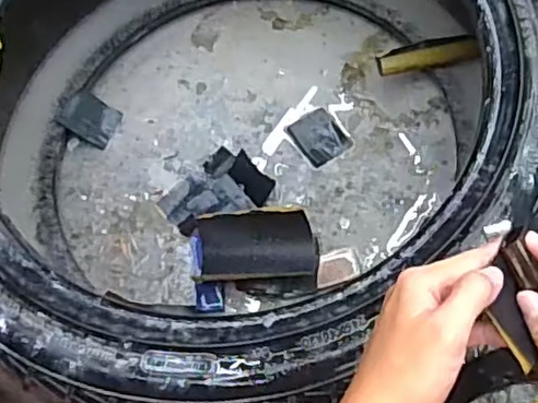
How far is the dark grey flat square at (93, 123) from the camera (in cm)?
87.2
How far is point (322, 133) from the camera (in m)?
0.86
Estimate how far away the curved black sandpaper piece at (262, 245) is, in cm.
76.9
